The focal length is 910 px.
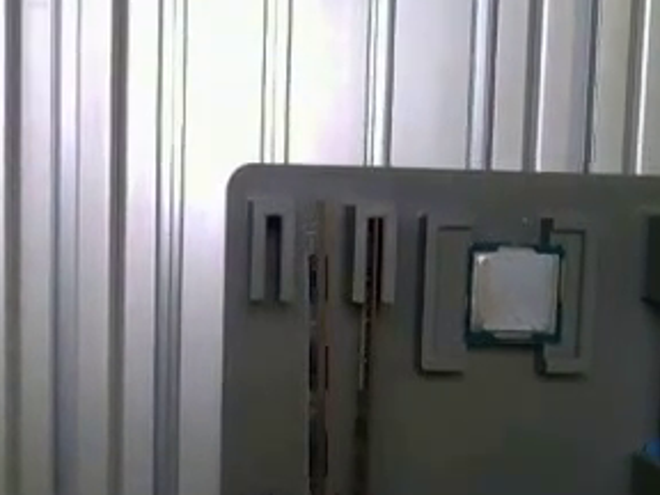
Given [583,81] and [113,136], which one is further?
[583,81]

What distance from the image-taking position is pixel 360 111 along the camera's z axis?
348mm

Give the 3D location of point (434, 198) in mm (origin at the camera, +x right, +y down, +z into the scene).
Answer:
(38, -18, 343)

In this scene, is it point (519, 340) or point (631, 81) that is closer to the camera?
point (519, 340)

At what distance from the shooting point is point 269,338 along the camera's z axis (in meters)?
0.336

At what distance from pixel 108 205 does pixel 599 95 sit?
0.191 metres

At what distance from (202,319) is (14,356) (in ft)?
0.240

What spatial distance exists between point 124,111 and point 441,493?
188 mm

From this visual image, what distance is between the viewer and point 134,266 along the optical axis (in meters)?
0.338

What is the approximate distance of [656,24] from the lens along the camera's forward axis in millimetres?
362

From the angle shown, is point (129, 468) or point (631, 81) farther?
point (631, 81)

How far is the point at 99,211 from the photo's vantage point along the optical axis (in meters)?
0.337

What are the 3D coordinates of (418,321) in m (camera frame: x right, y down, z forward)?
(0.032, 0.028, 0.341)

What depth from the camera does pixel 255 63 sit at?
1.127ft

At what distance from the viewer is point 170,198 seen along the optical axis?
1.116ft

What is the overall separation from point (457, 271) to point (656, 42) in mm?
119

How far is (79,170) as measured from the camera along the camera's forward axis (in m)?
0.336

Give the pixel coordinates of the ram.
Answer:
[319,425]
